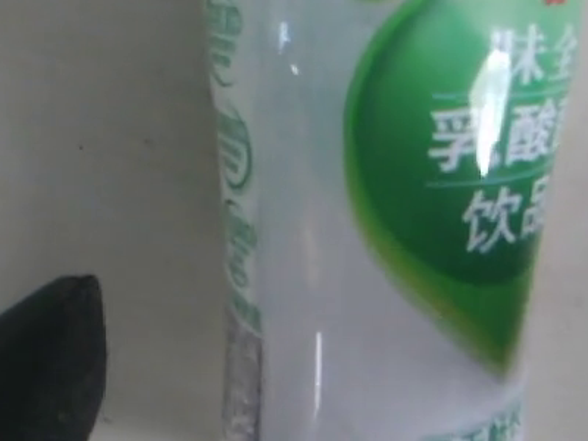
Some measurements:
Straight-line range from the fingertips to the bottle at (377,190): 29 millimetres.
